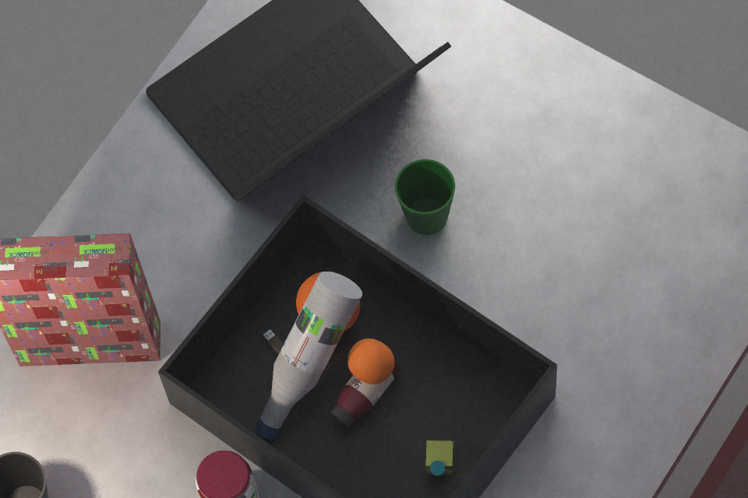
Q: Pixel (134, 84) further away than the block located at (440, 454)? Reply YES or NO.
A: YES
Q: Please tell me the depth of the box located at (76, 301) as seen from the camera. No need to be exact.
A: about 3.1 meters
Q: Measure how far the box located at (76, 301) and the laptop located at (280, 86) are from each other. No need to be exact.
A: about 0.5 meters
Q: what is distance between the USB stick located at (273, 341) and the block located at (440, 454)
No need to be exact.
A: about 0.3 meters
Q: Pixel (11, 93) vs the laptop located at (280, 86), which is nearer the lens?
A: the laptop located at (280, 86)
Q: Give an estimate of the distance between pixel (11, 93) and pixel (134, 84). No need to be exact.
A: about 0.2 meters
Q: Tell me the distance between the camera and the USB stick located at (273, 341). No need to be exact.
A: about 3.3 meters
